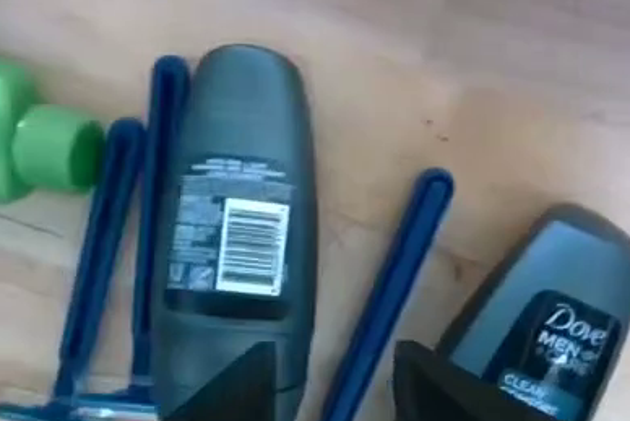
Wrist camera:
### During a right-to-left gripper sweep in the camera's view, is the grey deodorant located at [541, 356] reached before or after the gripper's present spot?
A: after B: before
B: before

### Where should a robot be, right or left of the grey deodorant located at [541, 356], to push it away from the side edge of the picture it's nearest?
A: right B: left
A: right

